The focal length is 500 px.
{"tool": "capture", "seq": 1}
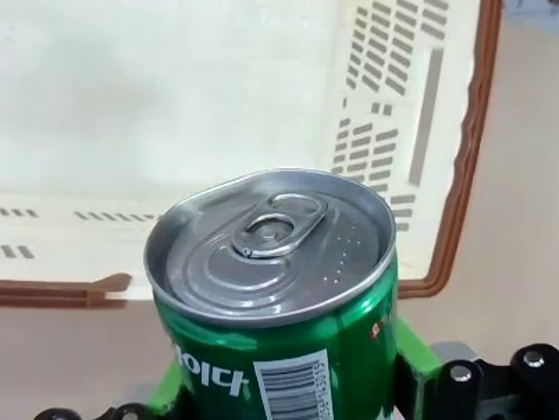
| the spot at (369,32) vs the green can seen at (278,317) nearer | The green can seen at (278,317). |
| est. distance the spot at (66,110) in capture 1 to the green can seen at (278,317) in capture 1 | 0.380 metres. |
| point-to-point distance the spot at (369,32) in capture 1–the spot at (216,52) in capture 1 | 0.143 metres. |
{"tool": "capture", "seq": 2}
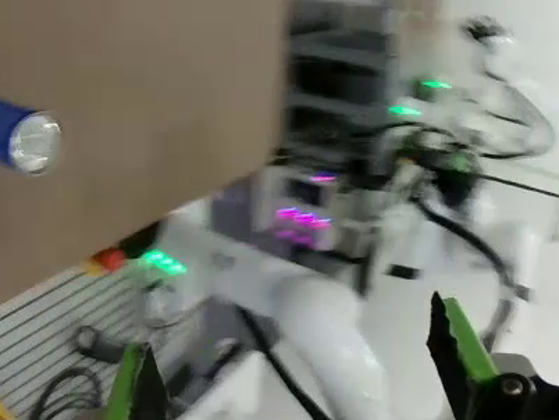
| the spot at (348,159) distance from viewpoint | 2.632 metres. |
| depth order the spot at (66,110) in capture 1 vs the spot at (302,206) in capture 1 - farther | The spot at (66,110) in capture 1. |
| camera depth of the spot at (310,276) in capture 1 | 0.096 metres. |
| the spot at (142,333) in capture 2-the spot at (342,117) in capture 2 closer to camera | The spot at (142,333) in capture 2. |
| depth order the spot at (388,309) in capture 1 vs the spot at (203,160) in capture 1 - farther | The spot at (203,160) in capture 1. |
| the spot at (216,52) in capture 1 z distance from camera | 0.443 metres. |
